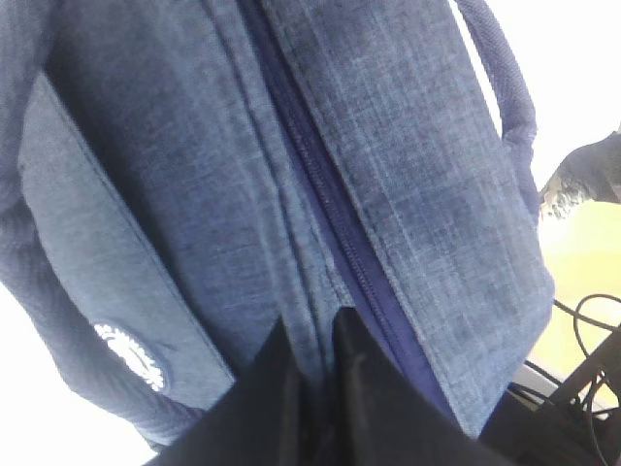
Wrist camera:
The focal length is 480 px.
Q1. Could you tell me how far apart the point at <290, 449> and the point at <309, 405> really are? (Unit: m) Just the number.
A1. 0.021

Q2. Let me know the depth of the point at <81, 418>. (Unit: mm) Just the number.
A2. 278

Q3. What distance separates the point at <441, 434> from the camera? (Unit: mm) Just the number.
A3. 68

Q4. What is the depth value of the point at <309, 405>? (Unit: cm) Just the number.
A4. 8.6

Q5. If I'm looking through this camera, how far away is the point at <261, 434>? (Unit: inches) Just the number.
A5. 2.7

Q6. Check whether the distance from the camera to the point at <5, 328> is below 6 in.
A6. No.

